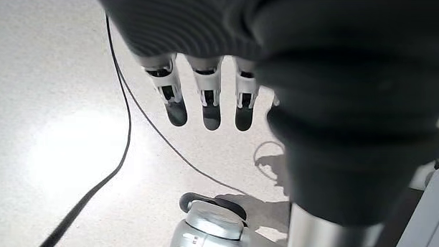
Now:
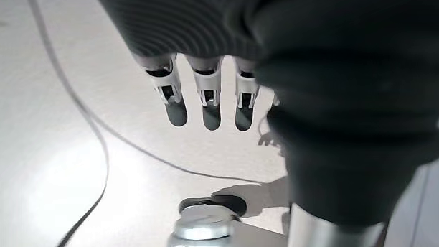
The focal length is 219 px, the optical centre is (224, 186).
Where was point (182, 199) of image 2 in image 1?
[186, 192]
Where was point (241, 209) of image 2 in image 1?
hidden
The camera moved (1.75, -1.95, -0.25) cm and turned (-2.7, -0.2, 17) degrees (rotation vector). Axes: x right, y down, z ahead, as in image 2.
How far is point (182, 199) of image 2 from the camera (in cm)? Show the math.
Same point in image 1: (186, 192)
Lens distortion: small
Without the rotation = (186, 192) rotated by (2.7, 0.2, -17) degrees = (189, 193)
Shift in x = 189 − 182 = 7 px, too small to triangulate
Depth ≈ 65.1 cm
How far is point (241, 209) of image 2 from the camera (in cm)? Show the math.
Same point in image 1: hidden, so can't triangulate
Depth ≈ 65.3 cm
